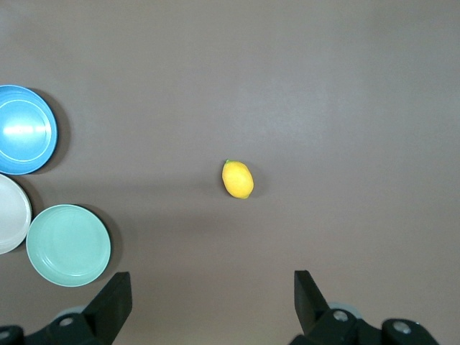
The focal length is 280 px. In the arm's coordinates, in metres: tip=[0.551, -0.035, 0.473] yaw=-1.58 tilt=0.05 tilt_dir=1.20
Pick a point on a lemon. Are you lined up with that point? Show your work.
Lemon: pixel (238, 182)
Where the gripper would land: (234, 182)
Offset right in the image ≈ 0.009 m
Offset up in the image ≈ 0.000 m
Image right, in the arm's axes = (cos(yaw), sin(yaw)) = (cos(-1.58), sin(-1.58)) = (-0.009, -1.000)
Image up, in the arm's axes = (-sin(yaw), cos(yaw)) = (1.000, -0.009)
Move = offset right * image right + offset up * image up = 0.009 * (-0.009, -1.000) + 0.000 * (1.000, -0.009) = (0.000, -0.009) m
New position = tip + move = (0.551, -0.035) + (0.000, -0.009) = (0.551, -0.044) m
Distance to move = sqrt(0.000^2 + (-0.009)^2) = 0.009 m
Lined up (within 0.02 m)? 0.009 < 0.02, so yes
